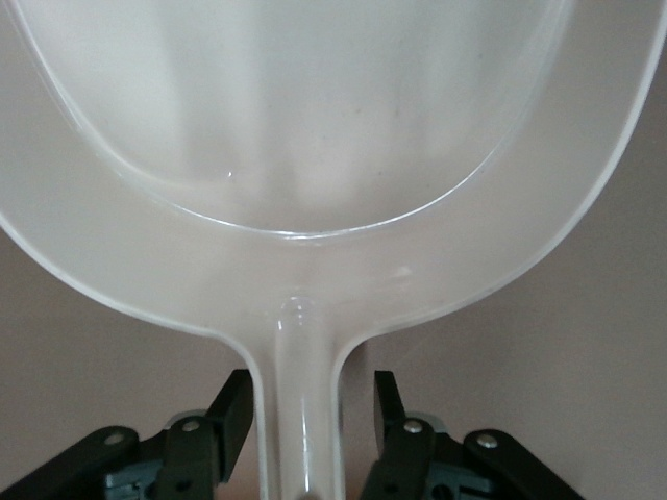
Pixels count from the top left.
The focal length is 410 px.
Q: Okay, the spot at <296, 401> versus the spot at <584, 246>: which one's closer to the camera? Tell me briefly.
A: the spot at <296, 401>
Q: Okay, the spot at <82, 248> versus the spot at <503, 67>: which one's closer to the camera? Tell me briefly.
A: the spot at <82, 248>
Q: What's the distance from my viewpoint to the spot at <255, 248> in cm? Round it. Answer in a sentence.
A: The spot at <255, 248> sits about 17cm away.
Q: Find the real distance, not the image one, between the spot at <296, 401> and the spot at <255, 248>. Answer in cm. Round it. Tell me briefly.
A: Around 7cm.
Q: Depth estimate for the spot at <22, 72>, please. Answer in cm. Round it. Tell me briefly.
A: Depth: 14cm.
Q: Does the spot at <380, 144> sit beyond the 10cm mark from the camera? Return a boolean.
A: True
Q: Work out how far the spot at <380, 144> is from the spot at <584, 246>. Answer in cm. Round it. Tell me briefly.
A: Best guess: 11cm.
